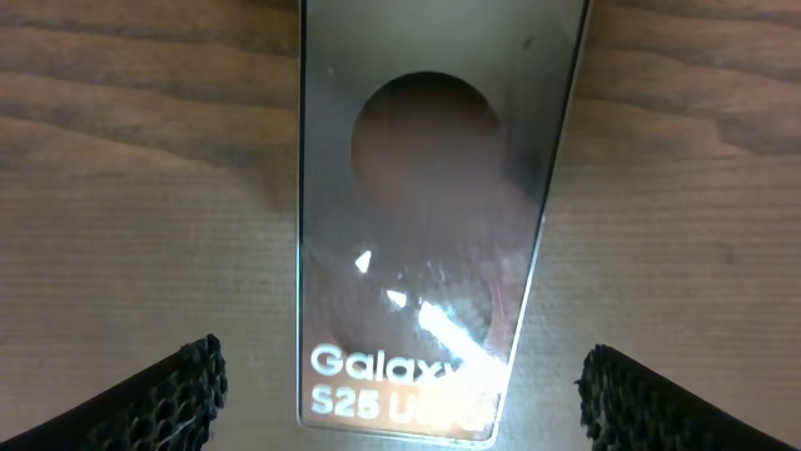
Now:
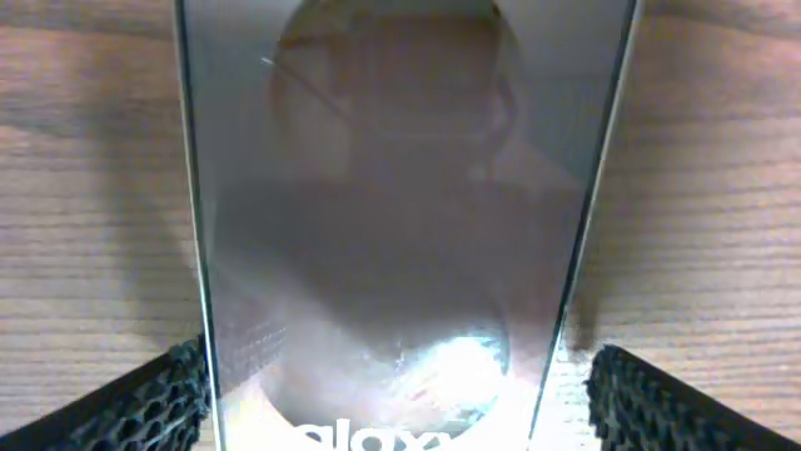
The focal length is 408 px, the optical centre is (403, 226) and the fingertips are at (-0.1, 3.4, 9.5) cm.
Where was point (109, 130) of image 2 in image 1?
[247, 163]
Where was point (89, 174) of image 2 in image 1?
[231, 189]
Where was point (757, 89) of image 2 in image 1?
[660, 145]
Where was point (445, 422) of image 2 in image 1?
[451, 362]
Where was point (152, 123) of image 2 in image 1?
[274, 158]
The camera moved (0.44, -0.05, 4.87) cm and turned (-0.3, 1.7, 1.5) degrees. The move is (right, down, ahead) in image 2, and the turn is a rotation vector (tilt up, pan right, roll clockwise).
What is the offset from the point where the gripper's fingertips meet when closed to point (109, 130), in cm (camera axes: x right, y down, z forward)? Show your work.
Match in image 1: (247, 163)
Lens distortion: small
With the camera's turn undone = (247, 163) rotated by (0.3, -1.7, -1.5) degrees = (231, 164)
Shift in x = 231 - 109 = 122 px
Pixels from centre = 231 - 403 = -172 px
Depth = (focal length × move right - pixels from centre × move ahead) / shift = (408 × 0.44 - (-172) × 4.87) / 122 = (179.52 - (-837.64)) / 122 = 1017.16 / 122 = 8.3 cm
Right of the camera = (x - centre x) × depth / focal length = (109 - 403) × 8.3 / 408 = -6.0 cm
Down from the camera = (y - centre y) × depth / focal length = (130 - 226) × 8.3 / 408 = -2.0 cm
From the fingertips = (right, down, depth) - fingertips = (-6.0, -2.0, 8.3) - (-0.1, 3.4, 9.5) = (-5.9, -5.4, -1.2) cm
Between the fingers? no
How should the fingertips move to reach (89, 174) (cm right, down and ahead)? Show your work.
Match in image 1: (231, 189)
Lens distortion: small
With the camera's turn undone = (231, 189) rotated by (0.3, -1.7, -1.5) degrees = (216, 191)
Shift in x = 216 - 89 = 127 px
Pixels from centre = 216 - 403 = -187 px
Depth = (focal length × move right - pixels from centre × move ahead) / shift = (408 × 0.44 - (-187) × 4.87) / 127 = (179.52 - (-910.69)) / 127 = 1090.21 / 127 = 8.6 cm
Right of the camera = (x - centre x) × depth / focal length = (89 - 403) × 8.6 / 408 = -6.6 cm
Down from the camera = (y - centre y) × depth / focal length = (174 - 226) × 8.6 / 408 = -1.1 cm
From the fingertips = (right, down, depth) - fingertips = (-6.6, -1.1, 8.6) - (-0.1, 3.4, 9.5) = (-6.5, -4.5, -0.9) cm
Between the fingers? no
